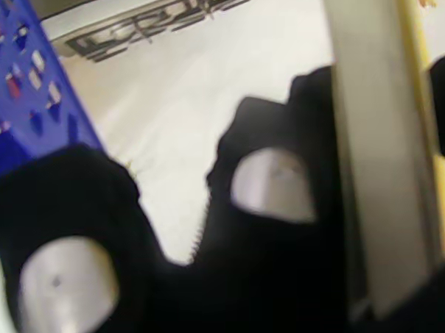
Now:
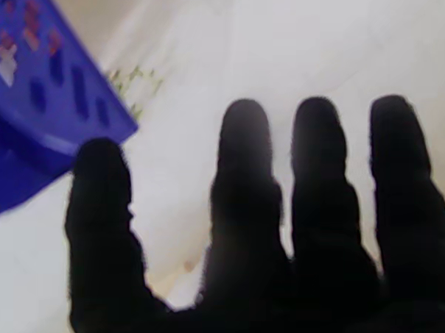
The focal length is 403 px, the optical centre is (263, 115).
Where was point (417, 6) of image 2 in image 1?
hidden
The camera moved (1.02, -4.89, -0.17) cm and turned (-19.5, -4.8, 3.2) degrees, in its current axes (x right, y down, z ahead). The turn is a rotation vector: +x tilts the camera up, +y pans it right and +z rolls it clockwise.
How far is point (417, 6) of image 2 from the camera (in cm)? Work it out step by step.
In image 1: hidden, so can't triangulate
Estimated depth ~ 46.7 cm
